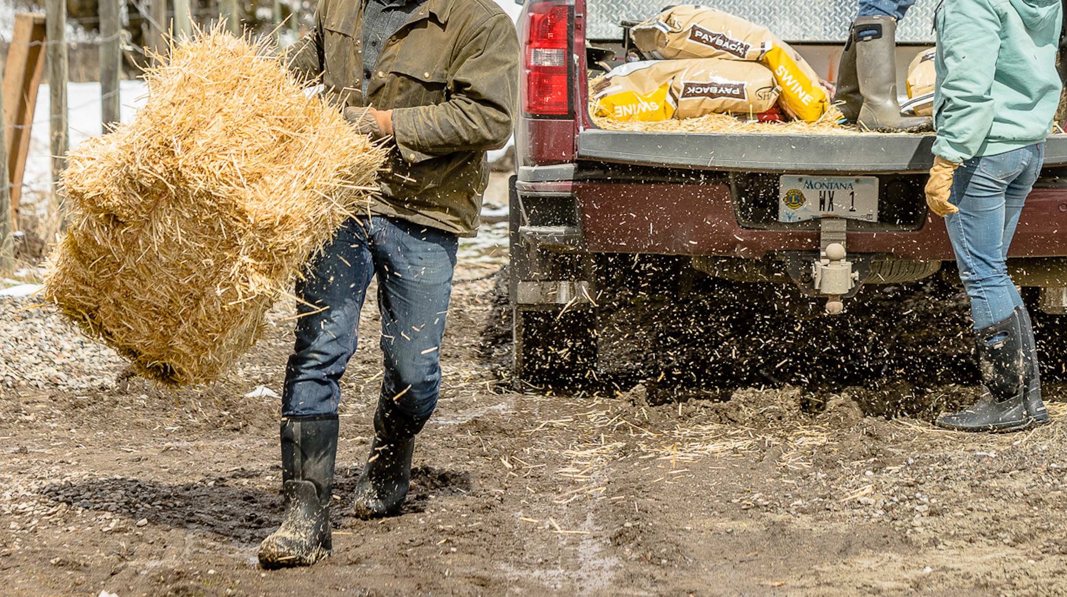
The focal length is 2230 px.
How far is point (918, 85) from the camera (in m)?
10.422
